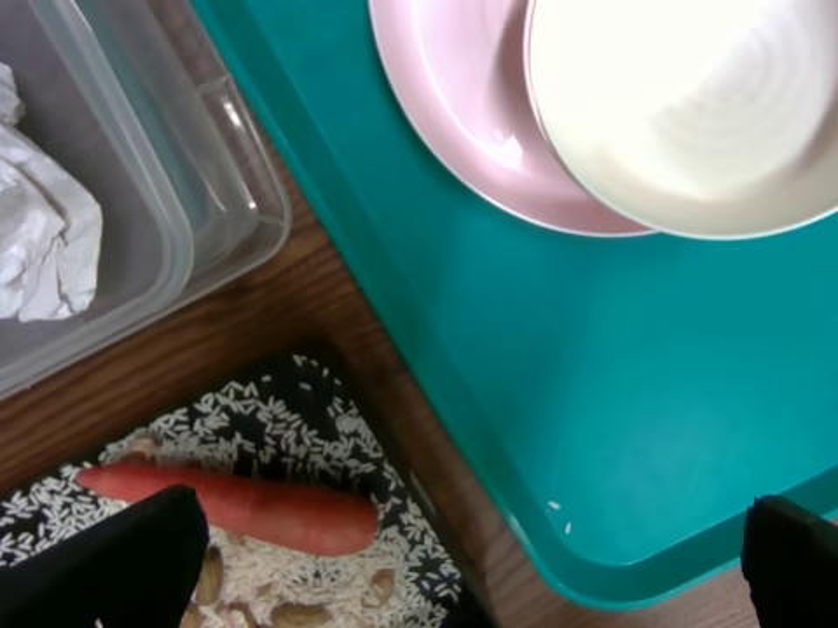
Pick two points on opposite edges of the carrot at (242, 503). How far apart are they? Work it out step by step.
True size ≈ 13.1 cm
Edges: (92, 469), (374, 534)
Size in pixels = √((374 - 92)² + (534 - 469)²) = 289 px
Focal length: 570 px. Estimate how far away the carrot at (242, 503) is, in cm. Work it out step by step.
Distance from the camera = focal length × true size / size in pixels = 570 × 13.1 / 289 = 25.8 cm
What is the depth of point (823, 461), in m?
0.278
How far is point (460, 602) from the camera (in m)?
0.292
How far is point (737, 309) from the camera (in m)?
0.259
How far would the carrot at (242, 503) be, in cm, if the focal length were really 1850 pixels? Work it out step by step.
Distance from the camera = focal length × true size / size in pixels = 1850 × 13.1 / 289 = 83.9 cm
